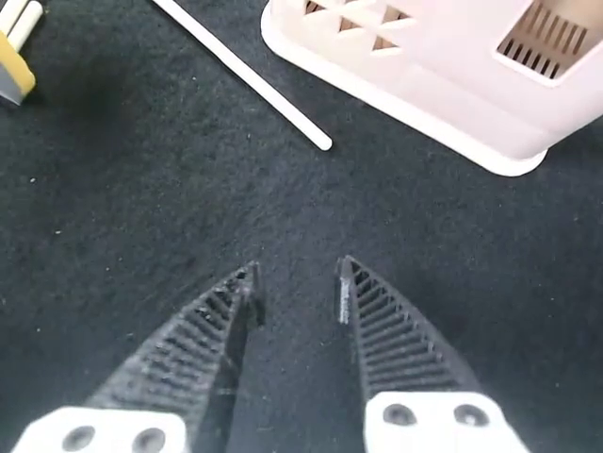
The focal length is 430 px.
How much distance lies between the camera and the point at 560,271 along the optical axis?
0.178 m

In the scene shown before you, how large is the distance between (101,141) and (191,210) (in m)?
0.049

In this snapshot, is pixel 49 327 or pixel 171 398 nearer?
pixel 171 398

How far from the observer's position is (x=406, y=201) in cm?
18.2

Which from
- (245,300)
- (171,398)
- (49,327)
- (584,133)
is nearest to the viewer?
(171,398)

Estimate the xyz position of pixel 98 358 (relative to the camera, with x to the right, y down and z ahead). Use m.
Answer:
(-0.073, 0.050, 0.158)

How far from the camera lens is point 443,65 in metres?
0.153

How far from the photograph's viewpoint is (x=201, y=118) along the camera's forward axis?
0.186m

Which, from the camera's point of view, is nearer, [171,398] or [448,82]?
[171,398]

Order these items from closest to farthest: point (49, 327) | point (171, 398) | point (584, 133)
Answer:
point (171, 398) → point (49, 327) → point (584, 133)

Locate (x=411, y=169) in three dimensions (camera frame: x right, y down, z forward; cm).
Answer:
(5.0, -2.2, 18.6)

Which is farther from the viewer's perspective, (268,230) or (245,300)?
(268,230)

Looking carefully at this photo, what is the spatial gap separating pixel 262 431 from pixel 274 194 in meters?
0.090

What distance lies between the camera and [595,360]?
169mm

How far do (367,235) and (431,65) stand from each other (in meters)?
0.068

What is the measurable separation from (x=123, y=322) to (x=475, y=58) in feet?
0.510

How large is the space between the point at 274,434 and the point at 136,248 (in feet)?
0.287

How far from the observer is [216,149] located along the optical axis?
182 millimetres

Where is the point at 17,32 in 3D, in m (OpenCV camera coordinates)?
(-0.123, -0.083, 0.189)

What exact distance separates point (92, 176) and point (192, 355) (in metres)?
0.111

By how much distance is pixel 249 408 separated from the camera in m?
0.157

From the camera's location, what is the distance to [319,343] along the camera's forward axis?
0.539 feet

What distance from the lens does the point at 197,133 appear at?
184 millimetres
